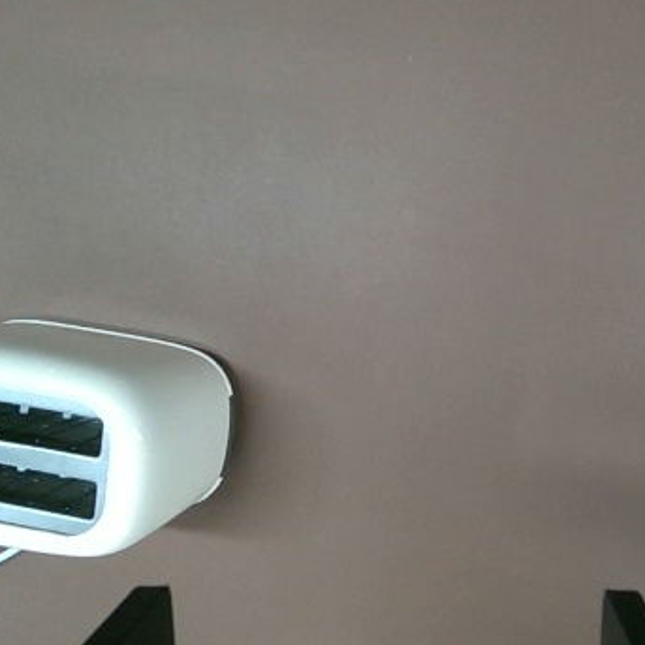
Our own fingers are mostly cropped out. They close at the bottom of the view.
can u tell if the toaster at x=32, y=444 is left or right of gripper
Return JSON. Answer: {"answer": "left"}
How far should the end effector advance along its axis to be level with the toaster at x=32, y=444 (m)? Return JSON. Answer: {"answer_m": 0.308}
